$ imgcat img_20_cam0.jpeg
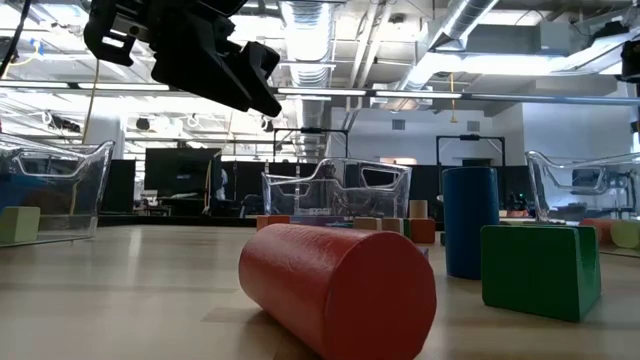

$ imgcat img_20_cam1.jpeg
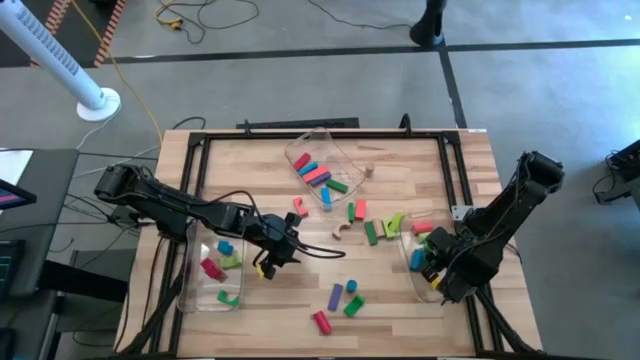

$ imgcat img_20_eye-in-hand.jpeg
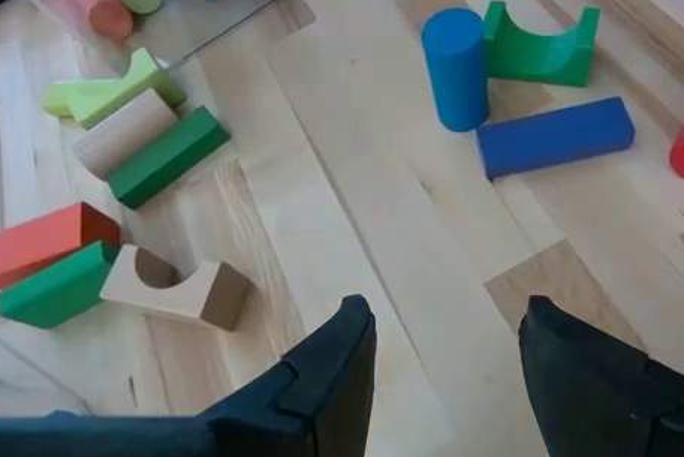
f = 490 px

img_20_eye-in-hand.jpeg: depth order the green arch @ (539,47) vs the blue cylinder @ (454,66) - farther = green arch
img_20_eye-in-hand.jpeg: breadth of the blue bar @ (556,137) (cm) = 2.8
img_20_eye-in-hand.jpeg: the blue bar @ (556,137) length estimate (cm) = 7.5
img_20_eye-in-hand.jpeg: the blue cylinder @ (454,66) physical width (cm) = 2.8
